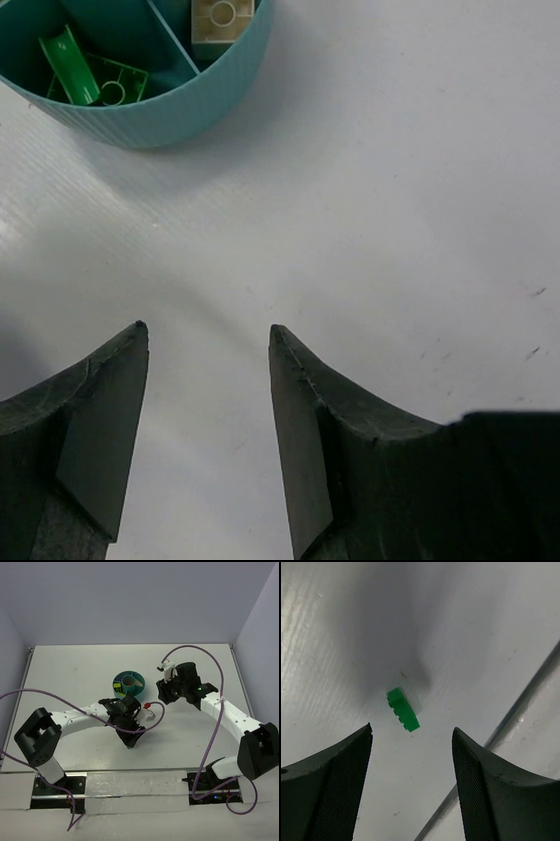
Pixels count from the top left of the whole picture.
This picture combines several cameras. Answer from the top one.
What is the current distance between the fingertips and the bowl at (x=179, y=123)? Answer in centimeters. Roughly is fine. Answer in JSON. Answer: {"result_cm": 12}
